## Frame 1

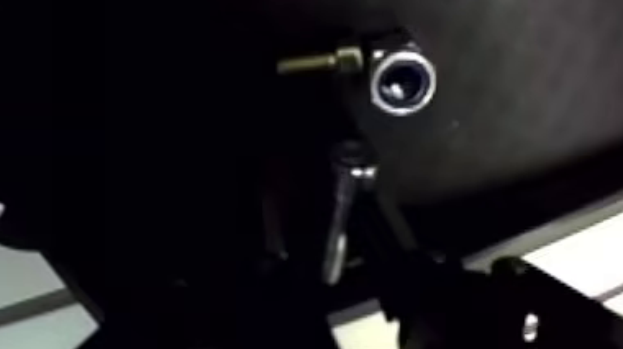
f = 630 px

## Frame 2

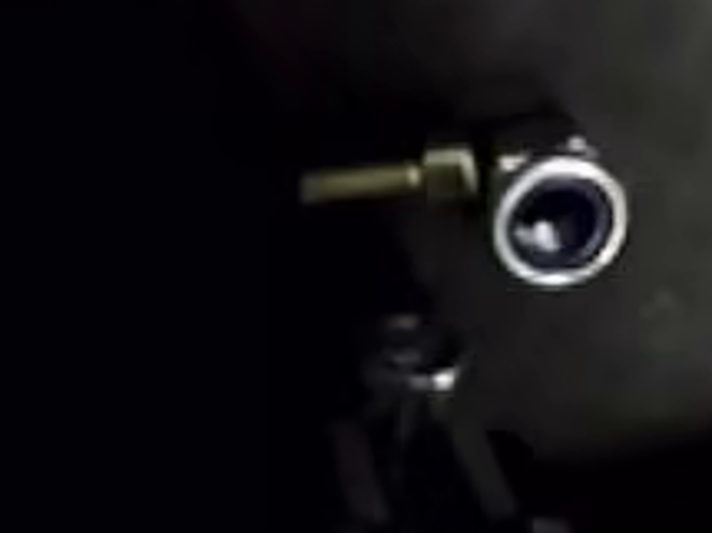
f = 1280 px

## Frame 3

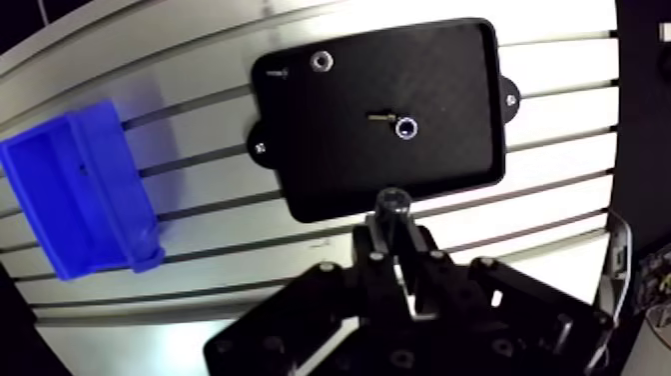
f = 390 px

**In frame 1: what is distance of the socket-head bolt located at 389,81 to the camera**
Approximately 6.4 in

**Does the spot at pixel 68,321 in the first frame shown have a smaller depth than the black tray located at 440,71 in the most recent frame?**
Yep

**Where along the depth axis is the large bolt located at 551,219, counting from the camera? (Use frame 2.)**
Approximately 6.4 in

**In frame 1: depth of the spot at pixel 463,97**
Approximately 6.9 in

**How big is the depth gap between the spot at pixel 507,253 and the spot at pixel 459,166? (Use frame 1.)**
Approximately 1.2 in

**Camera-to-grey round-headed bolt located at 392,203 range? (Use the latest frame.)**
Approximately 6.9 in

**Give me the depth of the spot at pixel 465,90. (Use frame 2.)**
Approximately 6.3 in

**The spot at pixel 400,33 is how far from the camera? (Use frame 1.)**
Approximately 6.3 in

